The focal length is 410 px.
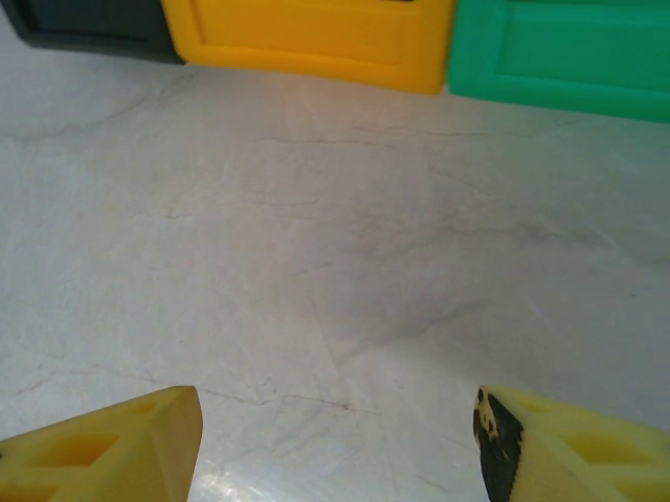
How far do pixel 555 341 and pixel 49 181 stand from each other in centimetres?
27.9

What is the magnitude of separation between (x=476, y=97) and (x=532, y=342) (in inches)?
3.45

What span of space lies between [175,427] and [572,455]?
0.069m

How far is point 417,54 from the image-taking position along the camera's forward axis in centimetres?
13.8

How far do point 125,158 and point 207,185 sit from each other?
6.1cm

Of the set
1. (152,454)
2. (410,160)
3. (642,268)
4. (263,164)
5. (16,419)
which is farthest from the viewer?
(16,419)

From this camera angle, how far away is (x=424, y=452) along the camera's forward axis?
5.90 inches

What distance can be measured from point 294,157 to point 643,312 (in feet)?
0.486

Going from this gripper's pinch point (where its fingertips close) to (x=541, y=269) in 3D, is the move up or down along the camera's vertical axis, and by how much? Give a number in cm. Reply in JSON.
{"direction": "up", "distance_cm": 2.9}

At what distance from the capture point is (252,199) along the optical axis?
195 millimetres

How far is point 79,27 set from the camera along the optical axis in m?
0.208

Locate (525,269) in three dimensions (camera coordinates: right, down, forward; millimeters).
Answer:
(72, 6, 150)

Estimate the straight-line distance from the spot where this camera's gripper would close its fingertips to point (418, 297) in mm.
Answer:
78

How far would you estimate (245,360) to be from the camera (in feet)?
0.594

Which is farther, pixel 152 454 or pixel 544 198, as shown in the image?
pixel 544 198

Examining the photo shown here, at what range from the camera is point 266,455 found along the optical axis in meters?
0.170

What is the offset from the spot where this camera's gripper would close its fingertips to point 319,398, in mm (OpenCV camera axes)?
(-6, 24, 74)

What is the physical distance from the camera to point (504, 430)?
0.078 metres

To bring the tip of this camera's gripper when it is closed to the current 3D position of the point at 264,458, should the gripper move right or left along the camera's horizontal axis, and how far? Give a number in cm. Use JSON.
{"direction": "left", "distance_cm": 2.9}

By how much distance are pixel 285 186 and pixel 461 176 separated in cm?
7.8

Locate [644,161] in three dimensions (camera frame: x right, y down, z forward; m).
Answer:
(0.111, -0.032, 0.144)

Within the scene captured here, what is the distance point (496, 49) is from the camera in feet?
0.413

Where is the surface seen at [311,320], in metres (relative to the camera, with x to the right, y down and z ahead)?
(-0.008, 0.029, 0.174)

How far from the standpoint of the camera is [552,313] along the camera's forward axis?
145mm

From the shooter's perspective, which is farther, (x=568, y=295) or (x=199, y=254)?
(x=199, y=254)

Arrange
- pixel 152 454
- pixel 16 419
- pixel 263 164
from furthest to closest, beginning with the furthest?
pixel 16 419
pixel 263 164
pixel 152 454
